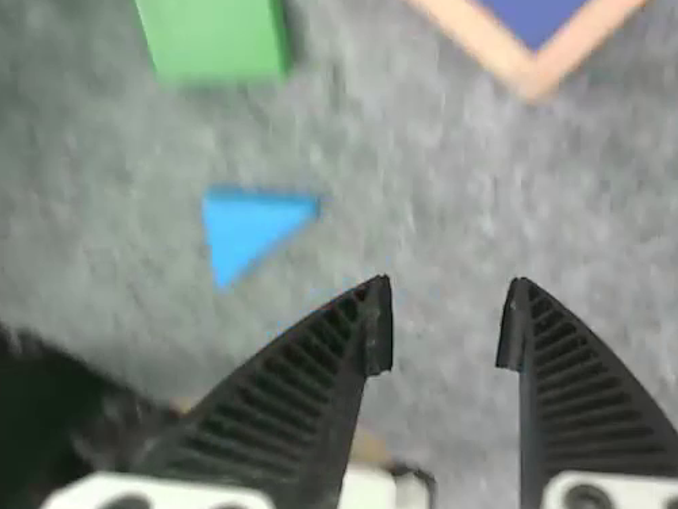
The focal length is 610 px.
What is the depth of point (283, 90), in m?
0.179
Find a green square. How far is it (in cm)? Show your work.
Pixel: (207, 2)
Edge pixels: (138, 10), (282, 10)
Apparent size = 282 - 138 = 144 px
Actual size ~ 3.6 cm
Depth = focal length * actual size / apparent size = 610 * 3.6 / 144 = 15.2 cm
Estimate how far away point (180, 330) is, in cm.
22.6
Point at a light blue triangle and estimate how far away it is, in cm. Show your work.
Pixel: (246, 222)
Edge pixels: (226, 189), (272, 249)
Apparent size = sqrt((272 - 226)**2 + (249 - 189)**2) = 76 px
Actual size ~ 2.4 cm
Depth = focal length * actual size / apparent size = 610 * 2.4 / 76 = 19.3 cm
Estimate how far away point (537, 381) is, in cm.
9.9
